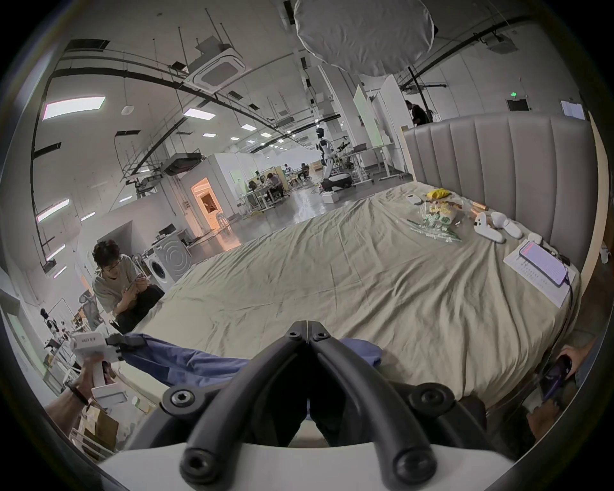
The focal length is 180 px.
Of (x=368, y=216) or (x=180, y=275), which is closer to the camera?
(x=368, y=216)

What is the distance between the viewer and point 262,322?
0.48m

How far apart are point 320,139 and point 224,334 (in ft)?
13.99

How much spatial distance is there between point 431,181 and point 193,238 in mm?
8580

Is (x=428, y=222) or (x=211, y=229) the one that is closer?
(x=428, y=222)

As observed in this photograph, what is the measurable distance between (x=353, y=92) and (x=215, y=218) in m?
7.42

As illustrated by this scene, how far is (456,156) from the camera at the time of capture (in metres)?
0.53

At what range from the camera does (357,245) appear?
654mm

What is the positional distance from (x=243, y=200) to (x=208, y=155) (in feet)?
9.43

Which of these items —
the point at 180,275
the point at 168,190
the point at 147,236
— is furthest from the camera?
the point at 168,190

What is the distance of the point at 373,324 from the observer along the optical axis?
343 millimetres

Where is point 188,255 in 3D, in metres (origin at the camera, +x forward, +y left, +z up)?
(2.731, 2.078, -0.172)

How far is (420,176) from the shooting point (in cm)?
93.5

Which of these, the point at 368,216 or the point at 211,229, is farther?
the point at 211,229

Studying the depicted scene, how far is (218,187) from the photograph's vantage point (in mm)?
6849

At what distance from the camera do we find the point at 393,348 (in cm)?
27.5

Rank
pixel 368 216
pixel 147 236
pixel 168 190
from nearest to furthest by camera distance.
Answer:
1. pixel 368 216
2. pixel 147 236
3. pixel 168 190

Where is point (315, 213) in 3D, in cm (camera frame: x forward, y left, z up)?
(320.8, -14.8, 58.5)

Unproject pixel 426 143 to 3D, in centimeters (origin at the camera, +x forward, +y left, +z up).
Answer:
(71.9, -62.4, 53.5)

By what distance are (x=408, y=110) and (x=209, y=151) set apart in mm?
7991

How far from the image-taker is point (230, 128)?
6.67 meters

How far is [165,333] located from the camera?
592 millimetres

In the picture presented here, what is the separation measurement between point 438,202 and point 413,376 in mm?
569
